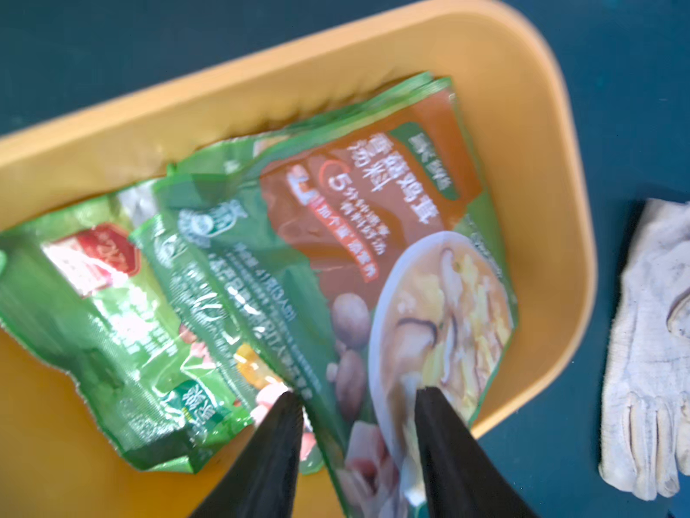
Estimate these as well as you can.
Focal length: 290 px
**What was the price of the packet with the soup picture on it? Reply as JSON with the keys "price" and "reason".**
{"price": null, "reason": "I can't tell what the packet cost from the photo."}

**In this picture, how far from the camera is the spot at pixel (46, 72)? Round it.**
about 5 in

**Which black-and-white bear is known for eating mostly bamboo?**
The giant panda is known for eating mostly bamboo.

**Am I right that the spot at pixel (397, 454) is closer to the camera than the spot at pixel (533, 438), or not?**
yes

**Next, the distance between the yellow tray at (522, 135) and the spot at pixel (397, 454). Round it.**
about 5 in

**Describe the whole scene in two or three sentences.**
A yellow-orange plastic bin holding several shiny, mostly green food packets sits on a dark blue-green surface. The dark fingers of a gripper reach in from the bottom edge, near a packet with a picture of soup on it. Pale fabric work gloves lie on the surface to the right of the bin.

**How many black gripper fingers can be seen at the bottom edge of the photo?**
Two black gripper fingers can be seen.

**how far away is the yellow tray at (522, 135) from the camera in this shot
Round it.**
about 5 in

